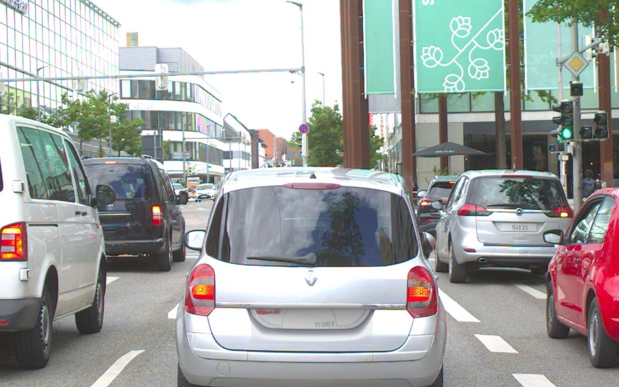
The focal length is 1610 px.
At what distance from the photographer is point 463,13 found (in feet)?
210

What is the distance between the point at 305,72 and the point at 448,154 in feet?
48.5

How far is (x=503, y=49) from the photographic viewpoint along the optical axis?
64142mm

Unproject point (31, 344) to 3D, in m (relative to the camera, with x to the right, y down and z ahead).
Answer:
(-2.08, 1.12, 12.07)

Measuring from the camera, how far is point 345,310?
30.6 feet

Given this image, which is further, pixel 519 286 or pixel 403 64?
pixel 403 64

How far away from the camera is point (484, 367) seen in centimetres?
1281

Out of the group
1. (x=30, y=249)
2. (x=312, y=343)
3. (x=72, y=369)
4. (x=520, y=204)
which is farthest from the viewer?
(x=520, y=204)

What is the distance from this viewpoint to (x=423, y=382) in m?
9.33

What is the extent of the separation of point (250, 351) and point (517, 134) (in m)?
61.8

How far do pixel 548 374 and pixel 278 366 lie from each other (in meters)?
3.89

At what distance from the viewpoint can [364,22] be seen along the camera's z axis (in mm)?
64074

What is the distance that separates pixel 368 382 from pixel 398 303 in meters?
0.48

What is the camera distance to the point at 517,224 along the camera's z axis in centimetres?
2266

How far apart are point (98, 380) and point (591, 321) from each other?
426 cm

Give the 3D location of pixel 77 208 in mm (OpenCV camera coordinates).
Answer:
(-1931, 120, 13429)

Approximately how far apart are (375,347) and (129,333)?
22.1 feet

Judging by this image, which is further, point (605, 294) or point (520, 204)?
point (520, 204)

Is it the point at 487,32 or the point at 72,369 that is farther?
the point at 487,32

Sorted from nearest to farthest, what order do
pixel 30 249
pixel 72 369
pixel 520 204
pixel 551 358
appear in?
pixel 30 249, pixel 72 369, pixel 551 358, pixel 520 204

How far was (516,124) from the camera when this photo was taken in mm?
70182

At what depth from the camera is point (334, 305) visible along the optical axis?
9.34 m

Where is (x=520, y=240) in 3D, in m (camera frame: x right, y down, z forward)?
(2.98, 0.66, 22.61)
